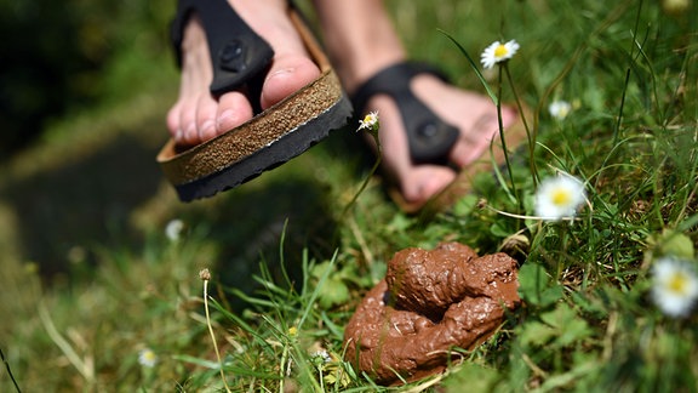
the brown dog poop length estimate (meters) = 0.088
front-most of the white daisy flower at <674, 286>, the daisy stem at <503, 138> = white daisy flower
the white daisy flower at <674, 286> width (meters) = 0.022
the brown dog poop camera depth (meters) = 0.408
